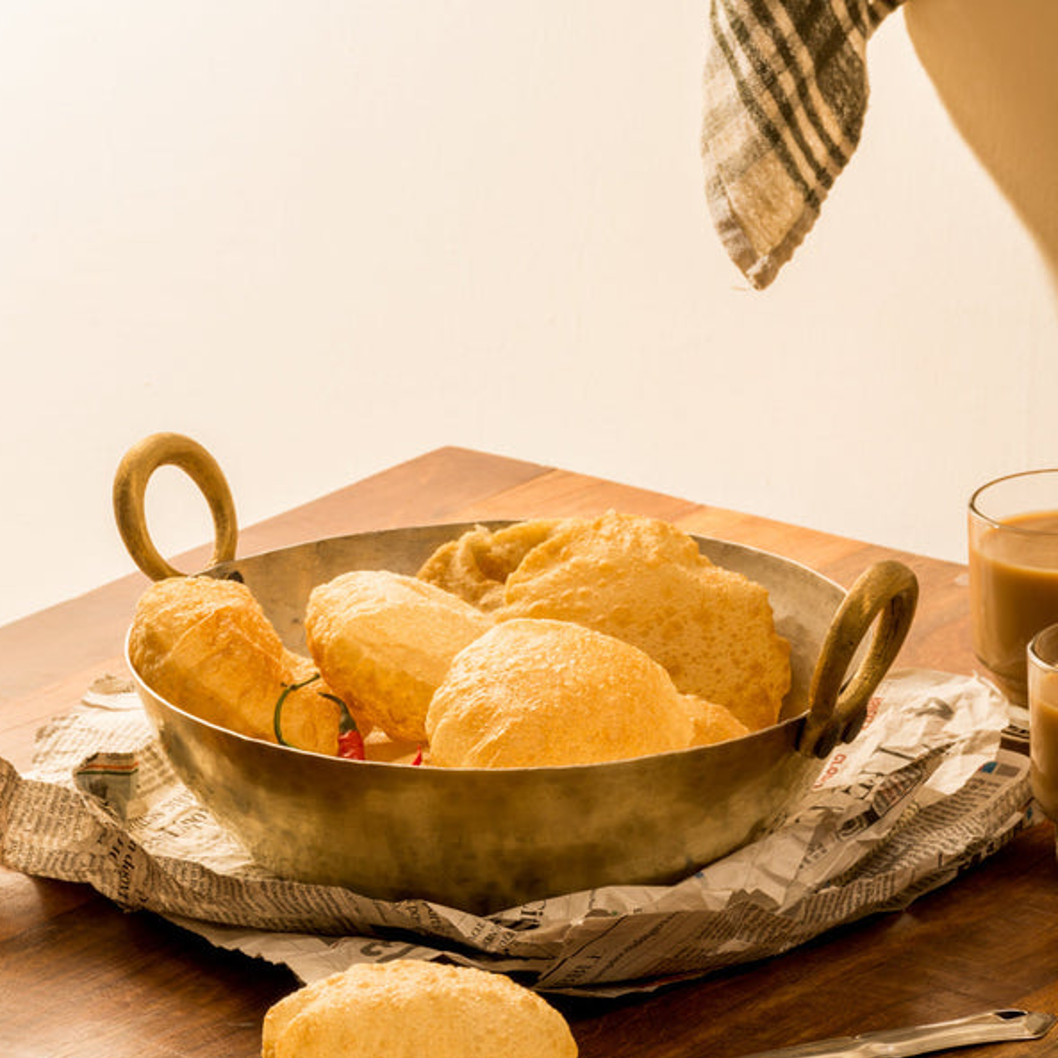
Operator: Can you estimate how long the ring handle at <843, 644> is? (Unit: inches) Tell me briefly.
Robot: Somewhere around 2.9 inches.
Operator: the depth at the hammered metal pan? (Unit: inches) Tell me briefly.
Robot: 38.1 inches or so.
